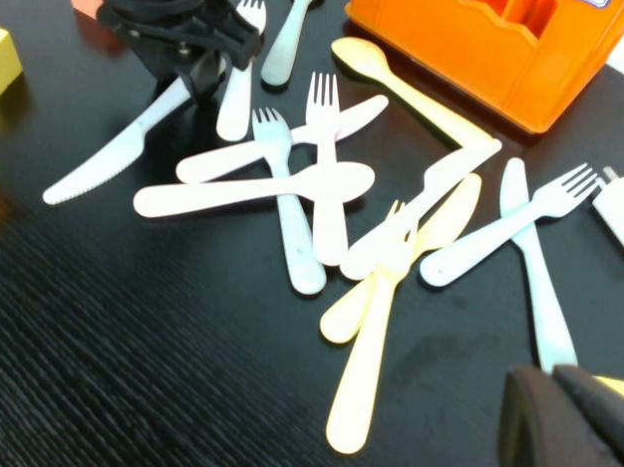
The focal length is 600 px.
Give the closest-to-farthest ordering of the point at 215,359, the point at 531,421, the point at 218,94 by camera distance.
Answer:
the point at 531,421, the point at 215,359, the point at 218,94

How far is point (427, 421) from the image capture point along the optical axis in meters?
0.334

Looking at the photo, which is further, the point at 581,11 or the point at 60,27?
the point at 60,27

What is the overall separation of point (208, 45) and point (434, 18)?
184mm

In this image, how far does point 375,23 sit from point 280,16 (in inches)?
3.12

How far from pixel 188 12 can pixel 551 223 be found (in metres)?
0.275

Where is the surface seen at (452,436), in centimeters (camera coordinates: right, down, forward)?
(7.7, 11.2, 33.1)

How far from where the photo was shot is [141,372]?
12.97 inches

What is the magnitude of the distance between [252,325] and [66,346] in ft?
0.337

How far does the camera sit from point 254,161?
422 millimetres

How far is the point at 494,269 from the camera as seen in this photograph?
39.6cm

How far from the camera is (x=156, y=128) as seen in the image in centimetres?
42.7

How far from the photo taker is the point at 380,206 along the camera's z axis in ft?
1.355

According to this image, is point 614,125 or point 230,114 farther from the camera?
point 614,125

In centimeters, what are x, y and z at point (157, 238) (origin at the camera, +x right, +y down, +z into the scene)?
(-9.6, 0.3, 37.8)

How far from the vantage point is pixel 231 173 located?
0.414 meters

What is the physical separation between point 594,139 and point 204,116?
0.975 feet

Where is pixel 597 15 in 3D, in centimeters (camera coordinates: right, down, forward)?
(17.5, -13.4, 37.8)

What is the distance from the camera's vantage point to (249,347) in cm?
34.5

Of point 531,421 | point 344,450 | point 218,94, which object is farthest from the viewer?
point 218,94

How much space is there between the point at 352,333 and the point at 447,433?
0.075m

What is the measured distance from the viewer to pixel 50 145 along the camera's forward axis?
40.8cm

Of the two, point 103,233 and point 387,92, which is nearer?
point 103,233
